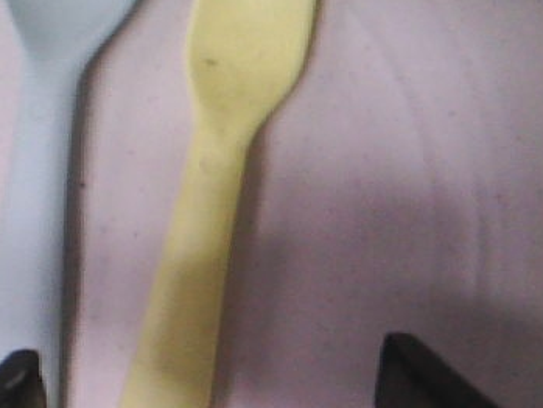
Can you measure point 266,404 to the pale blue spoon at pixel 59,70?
The pale blue spoon at pixel 59,70 lies at a distance from point 266,404 of about 8.1 cm.
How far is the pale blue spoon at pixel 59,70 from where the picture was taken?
The distance between the lens and the pale blue spoon at pixel 59,70 is 15.3 cm.
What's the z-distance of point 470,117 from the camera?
Along the camera's viewing axis, point 470,117 is 14.8 cm out.
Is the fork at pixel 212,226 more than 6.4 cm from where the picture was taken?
yes
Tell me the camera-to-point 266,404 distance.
In camera coordinates, point 266,404 has a depth of 16.0 cm.
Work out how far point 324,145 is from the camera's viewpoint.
From the lens, point 324,145 is about 15.7 cm away.
